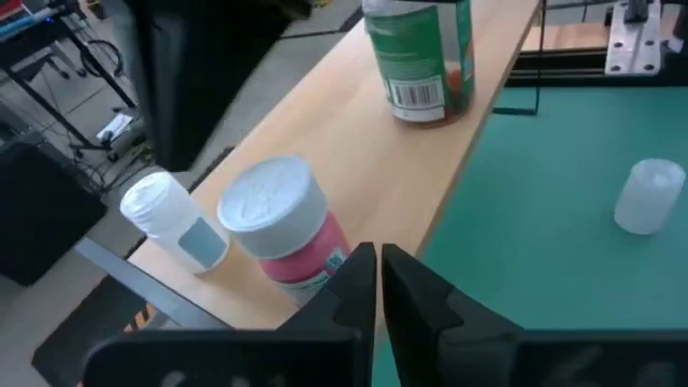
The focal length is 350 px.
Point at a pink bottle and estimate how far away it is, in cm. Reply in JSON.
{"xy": [277, 219], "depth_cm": 11.4}
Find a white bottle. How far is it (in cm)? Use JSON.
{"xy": [158, 205], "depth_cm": 17.8}
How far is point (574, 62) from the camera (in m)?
0.454
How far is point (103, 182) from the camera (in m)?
2.496
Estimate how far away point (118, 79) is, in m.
2.913
